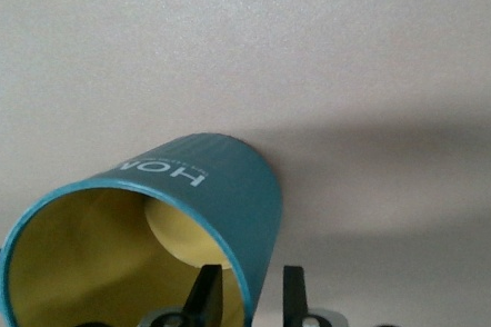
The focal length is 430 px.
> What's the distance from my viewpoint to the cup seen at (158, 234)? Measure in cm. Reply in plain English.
The camera is 22.4 cm from the cup seen at (158, 234).
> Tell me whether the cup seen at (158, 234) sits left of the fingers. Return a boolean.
true
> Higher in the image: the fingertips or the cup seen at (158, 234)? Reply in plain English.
In the image, the cup seen at (158, 234) appears higher than the fingertips.
